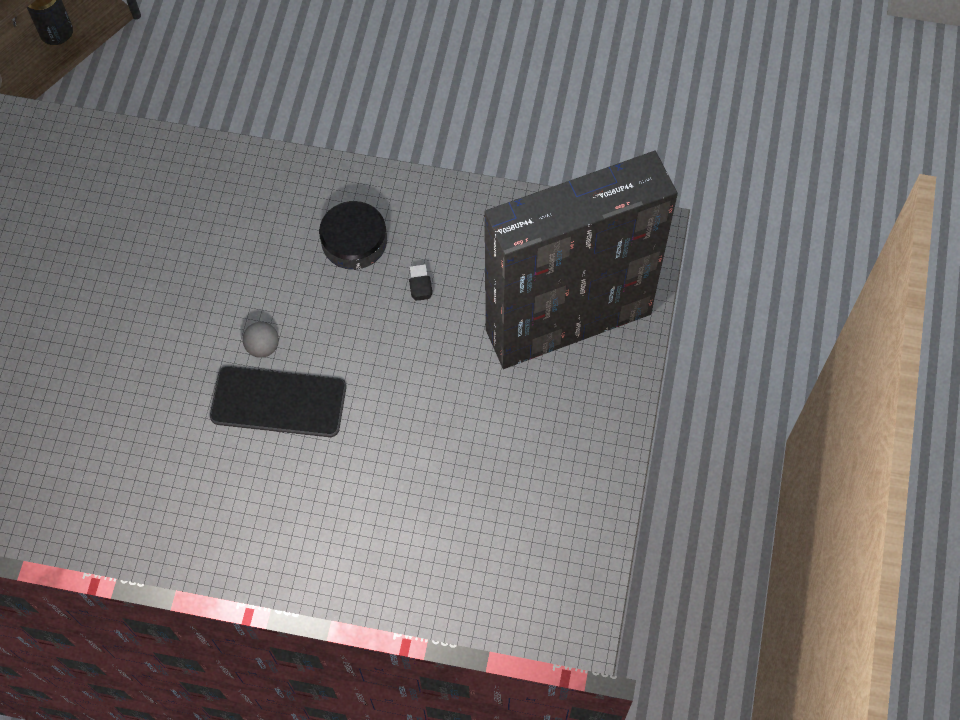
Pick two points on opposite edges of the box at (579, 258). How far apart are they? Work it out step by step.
Actual size ≈ 22.6 cm
Edges: (485, 292), (669, 227)
Size in pixels = √((669 − 485)² + (292 − 227)²) = 195 px
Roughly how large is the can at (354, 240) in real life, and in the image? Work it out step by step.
Actual size ≈ 8.8 cm
Edges: (346, 202), (360, 268)
Size in pixels = √((360 − 346)² + (268 − 202)²) = 67 px
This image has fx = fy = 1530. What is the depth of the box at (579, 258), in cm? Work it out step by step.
Depth = focal length × actual size ÷ size in pixels = 1530 × 22.6 ÷ 195 = 177.3 cm
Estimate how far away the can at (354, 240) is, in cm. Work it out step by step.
Depth = focal length × actual size ÷ size in pixels = 1530 × 8.8 ÷ 67 = 201.0 cm
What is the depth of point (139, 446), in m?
1.862
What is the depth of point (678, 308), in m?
2.764
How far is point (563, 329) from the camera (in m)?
1.859
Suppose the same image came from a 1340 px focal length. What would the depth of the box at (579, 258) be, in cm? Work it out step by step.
Depth = focal length × actual size ÷ size in pixels = 1340 × 22.6 ÷ 195 = 155.3 cm
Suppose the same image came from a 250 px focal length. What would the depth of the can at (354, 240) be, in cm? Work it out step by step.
Depth = focal length × actual size ÷ size in pixels = 250 × 8.8 ÷ 67 = 32.8 cm
